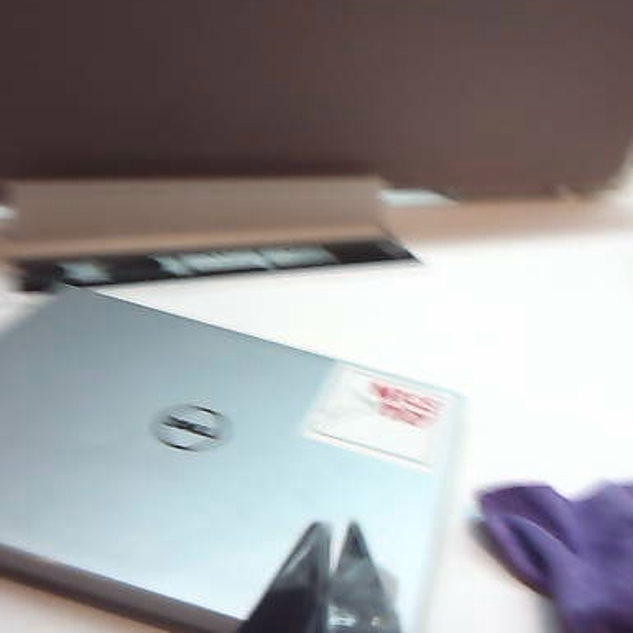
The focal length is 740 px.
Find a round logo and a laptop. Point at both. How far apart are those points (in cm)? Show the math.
Round logo: pixel (191, 428), depth: about 46.5 cm
Laptop: pixel (125, 456), depth: about 43.3 cm
Offset in the image plane: about 3.0 cm
Depth offset = 46.5 - 43.3 = 3.2 cm
Straight-line distance = sqrt(offset in the image plane^2 + depth offset^2) = sqrt(3.0^2 + 3.2^2) = 4.4 cm
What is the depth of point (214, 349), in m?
0.545
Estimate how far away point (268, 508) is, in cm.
41.9
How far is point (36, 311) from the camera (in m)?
0.544
